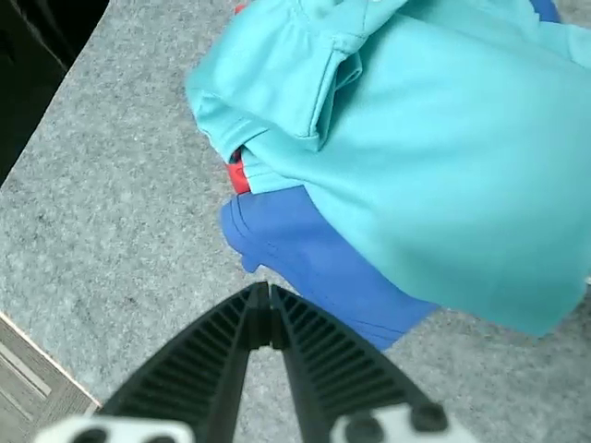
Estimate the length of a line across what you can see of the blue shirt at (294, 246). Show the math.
Actual size ≈ 13.5 cm
Edges: (237, 196), (397, 338)
Size in the image = √((397 - 237)² + (338 - 196)²) = 214 px
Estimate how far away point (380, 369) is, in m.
0.091
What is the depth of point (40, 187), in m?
0.350
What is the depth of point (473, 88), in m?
0.182
